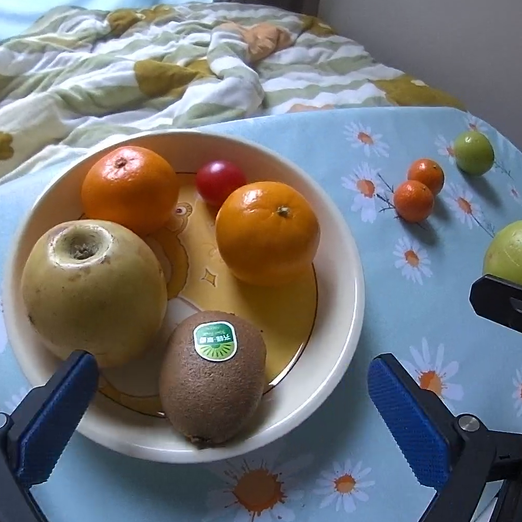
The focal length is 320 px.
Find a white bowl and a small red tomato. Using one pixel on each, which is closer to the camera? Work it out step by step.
White bowl: pixel (304, 374), depth: about 15.5 cm
Small red tomato: pixel (217, 179), depth: about 19.8 cm
Compare the depths: 15.5 < 19.8
Closer to the camera: white bowl
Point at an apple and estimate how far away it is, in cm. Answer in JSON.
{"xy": [94, 290], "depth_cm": 11.5}
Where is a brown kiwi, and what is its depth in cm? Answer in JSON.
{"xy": [209, 400], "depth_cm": 12.0}
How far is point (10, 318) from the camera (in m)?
0.130
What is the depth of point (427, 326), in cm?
20.1
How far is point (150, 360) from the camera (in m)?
0.162
